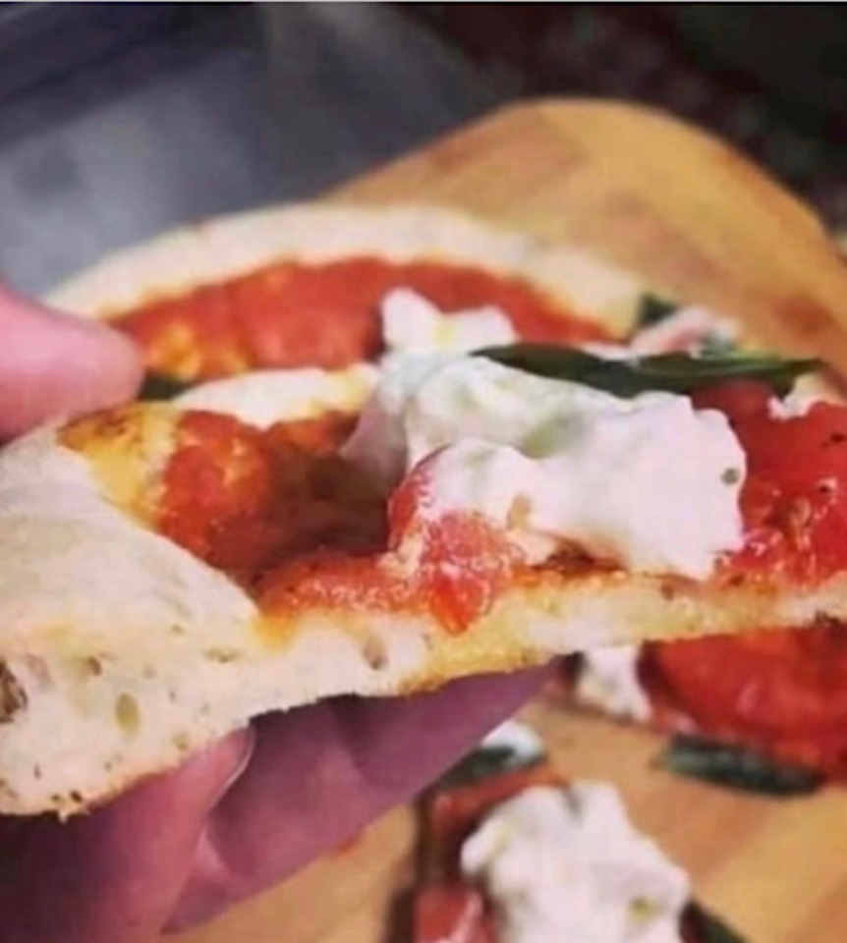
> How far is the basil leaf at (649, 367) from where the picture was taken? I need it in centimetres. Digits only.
57.2
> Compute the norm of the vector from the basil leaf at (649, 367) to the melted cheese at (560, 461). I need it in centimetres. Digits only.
3.5
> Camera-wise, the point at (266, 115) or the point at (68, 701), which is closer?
point at (68, 701)
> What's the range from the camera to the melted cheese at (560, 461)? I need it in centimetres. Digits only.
54.3
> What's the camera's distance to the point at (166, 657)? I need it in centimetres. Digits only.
53.1
